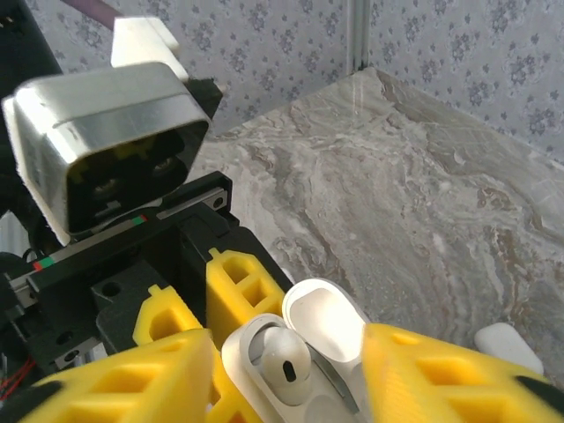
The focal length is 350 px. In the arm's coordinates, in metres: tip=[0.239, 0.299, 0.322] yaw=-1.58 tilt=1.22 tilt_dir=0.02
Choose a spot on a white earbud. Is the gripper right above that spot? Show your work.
White earbud: at (285, 367)
Where the gripper would land: (289, 350)
Offset right in the picture: about -0.002 m
Offset up in the picture: about -0.004 m
Picture right, in the arm's axes = (cos(yaw), sin(yaw)) = (cos(-1.58), sin(-1.58)) = (-0.009, -1.000)
Picture up, in the arm's axes = (-sin(yaw), cos(yaw)) = (1.000, -0.009)
Move = offset right * picture right + offset up * picture up = -0.002 * (-0.009, -1.000) + (-0.004) * (1.000, -0.009) = (-0.004, 0.002) m
Target = tip + move = (0.239, 0.299) + (-0.004, 0.002) = (0.235, 0.301) m
Length of the move = sqrt((-0.004)^2 + 0.002^2) = 0.004 m
Lined up (within 0.02 m)? 0.004 < 0.02, so yes
